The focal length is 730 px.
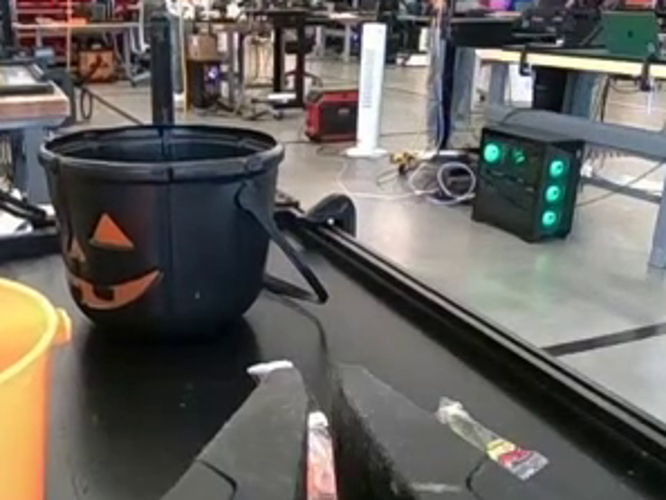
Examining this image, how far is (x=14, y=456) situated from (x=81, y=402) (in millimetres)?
192

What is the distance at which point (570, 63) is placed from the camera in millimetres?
2872

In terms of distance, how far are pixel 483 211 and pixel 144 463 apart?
11.165 feet

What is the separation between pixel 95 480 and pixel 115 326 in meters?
0.158

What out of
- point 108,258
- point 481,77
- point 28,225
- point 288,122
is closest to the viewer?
point 108,258

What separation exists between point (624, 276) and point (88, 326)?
2.869 m

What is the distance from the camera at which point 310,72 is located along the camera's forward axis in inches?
225.00

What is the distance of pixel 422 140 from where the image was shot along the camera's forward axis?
4926 millimetres

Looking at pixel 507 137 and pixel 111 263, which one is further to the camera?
pixel 507 137

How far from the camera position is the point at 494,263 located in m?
3.168

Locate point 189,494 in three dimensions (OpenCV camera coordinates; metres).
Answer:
(-0.013, 0.023, 0.065)

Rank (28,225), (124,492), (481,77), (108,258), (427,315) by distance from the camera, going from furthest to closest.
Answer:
(481,77)
(28,225)
(427,315)
(108,258)
(124,492)

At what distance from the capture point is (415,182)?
4.377 m

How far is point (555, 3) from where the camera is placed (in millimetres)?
3636

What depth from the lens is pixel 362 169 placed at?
463.1cm

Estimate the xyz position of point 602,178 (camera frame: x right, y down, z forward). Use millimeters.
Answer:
(1311, -348, 3804)

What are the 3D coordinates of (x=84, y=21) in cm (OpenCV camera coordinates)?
(-167.4, -153.1, 479.0)

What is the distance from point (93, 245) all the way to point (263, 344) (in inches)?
5.45

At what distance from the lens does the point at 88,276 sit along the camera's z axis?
1.607 feet

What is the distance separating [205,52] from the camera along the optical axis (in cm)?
514.9

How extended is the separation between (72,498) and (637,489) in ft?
0.931

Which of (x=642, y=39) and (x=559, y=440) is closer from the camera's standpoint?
(x=559, y=440)

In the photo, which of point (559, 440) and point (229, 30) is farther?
point (229, 30)
